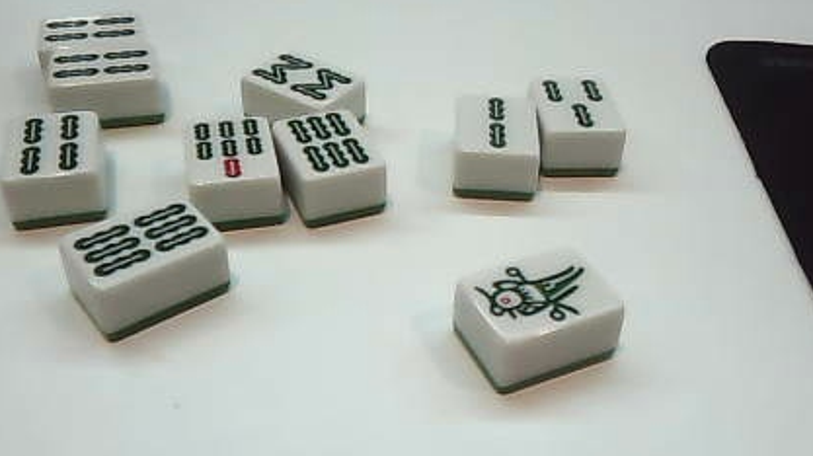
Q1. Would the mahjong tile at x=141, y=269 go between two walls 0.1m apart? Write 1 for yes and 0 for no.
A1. 1

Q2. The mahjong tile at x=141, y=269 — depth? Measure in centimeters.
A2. 27.0

